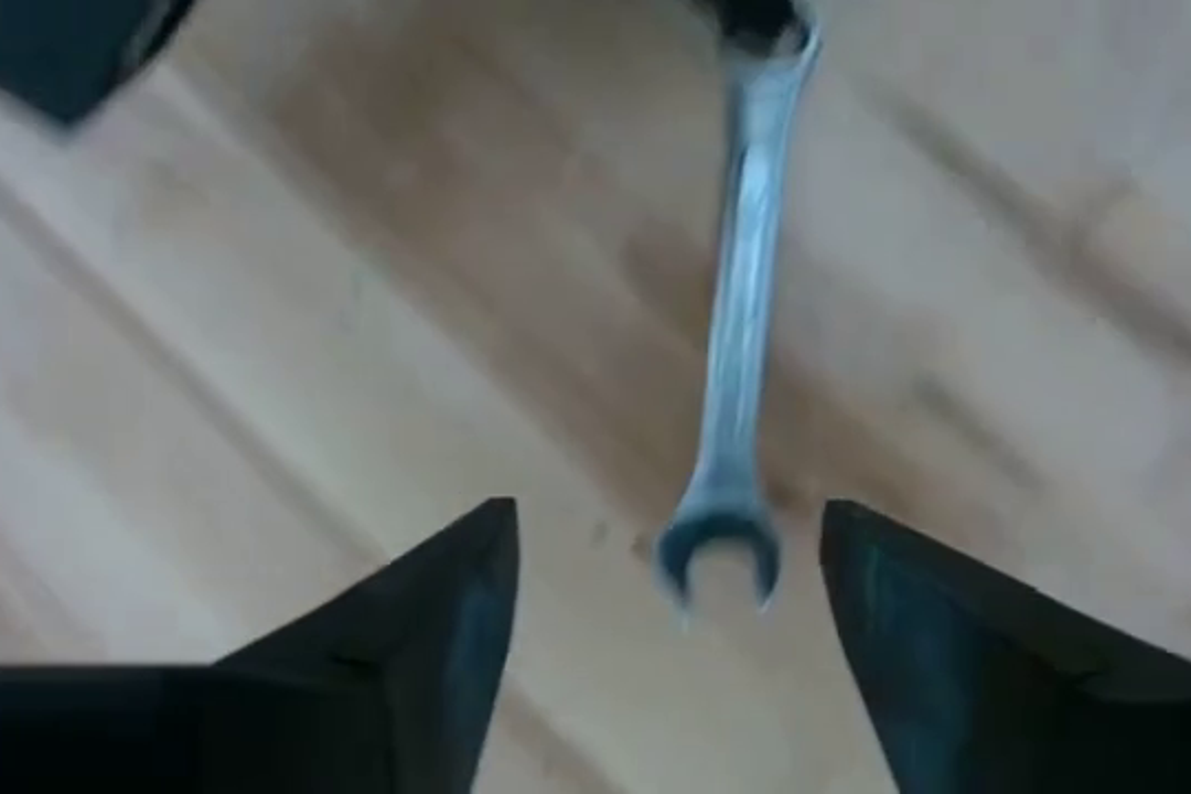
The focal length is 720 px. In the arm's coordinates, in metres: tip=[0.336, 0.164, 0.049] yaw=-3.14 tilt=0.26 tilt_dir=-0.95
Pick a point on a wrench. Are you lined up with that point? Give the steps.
Wrench: pixel (722, 510)
Going straight down, the gripper lands at: (688, 450)
Offset right in the image ≈ 0.008 m
Offset up in the image ≈ -0.013 m
Image right, in the arm's axes = (cos(yaw), sin(yaw)) = (cos(-3.14), sin(-3.14)) = (-1.000, -0.002)
Image up, in the arm's axes = (-sin(yaw), cos(yaw)) = (0.002, -1.000)
Move = offset right × image right + offset up × image up = 0.008 × (-1.000, -0.002) + (-0.013) × (0.002, -1.000) = (-0.008, 0.013) m
Goal = tip + move = (0.336, 0.164) + (-0.008, 0.013) = (0.328, 0.177) m
Distance to move = √((-0.008)² + 0.013²) = 0.015 m
Lined up (within 0.02 m)? 0.015 < 0.02, so yes
